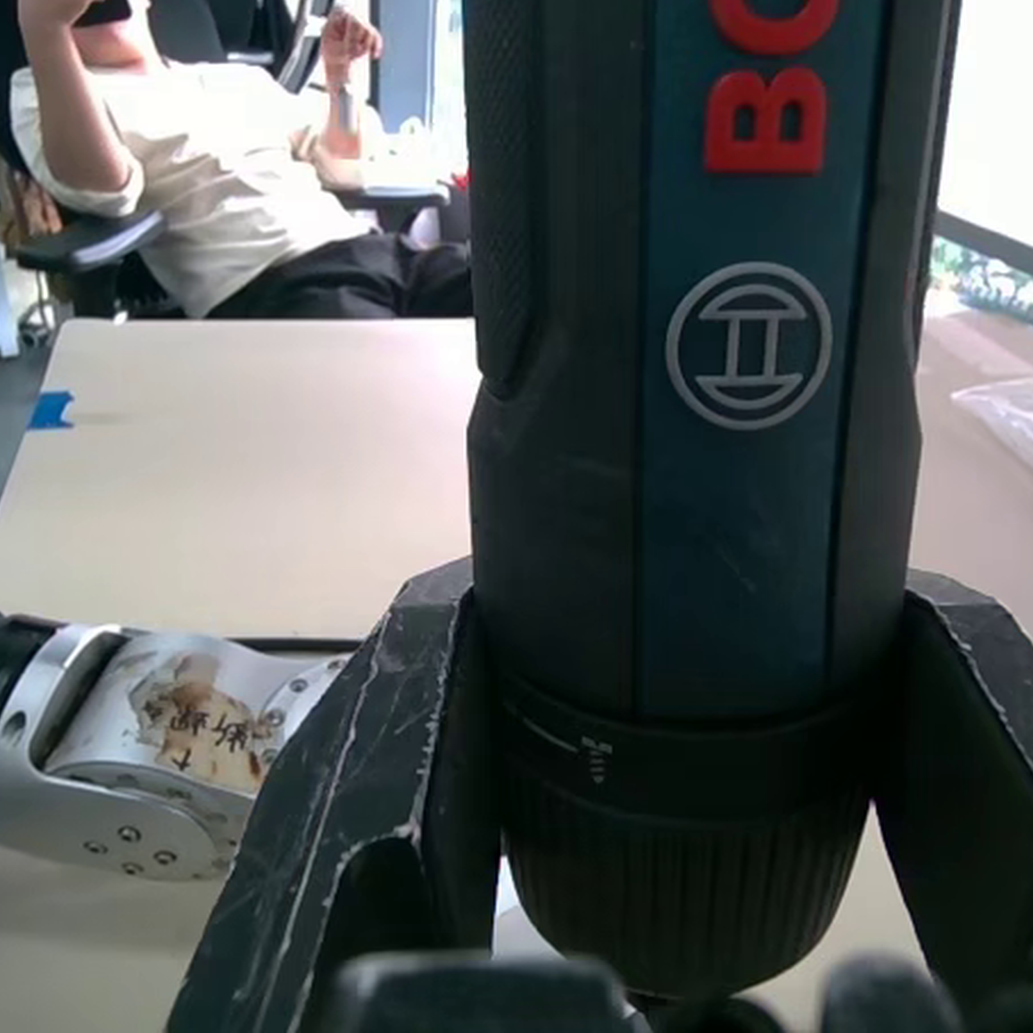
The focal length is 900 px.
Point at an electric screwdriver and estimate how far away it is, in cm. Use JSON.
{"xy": [706, 117], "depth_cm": 5.9}
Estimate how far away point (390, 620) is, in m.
0.077
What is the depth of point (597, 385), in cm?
6.4
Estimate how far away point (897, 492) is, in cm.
7.1
